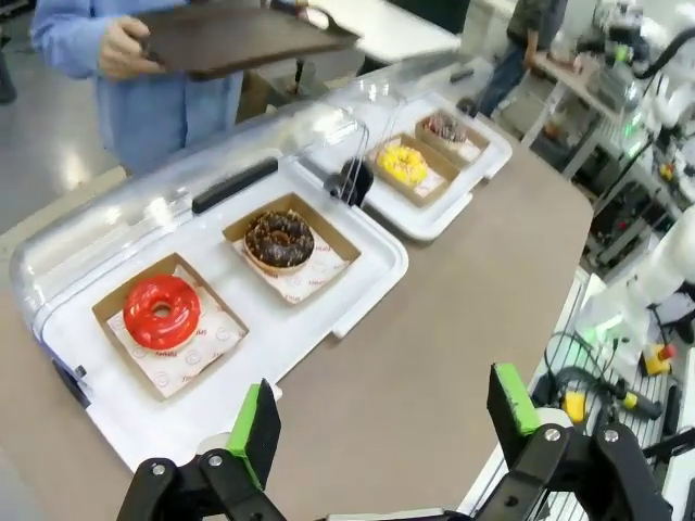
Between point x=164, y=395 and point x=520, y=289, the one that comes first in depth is point x=164, y=395.
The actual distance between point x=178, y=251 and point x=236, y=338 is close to 141 millimeters.
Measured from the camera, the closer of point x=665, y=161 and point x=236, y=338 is point x=236, y=338.
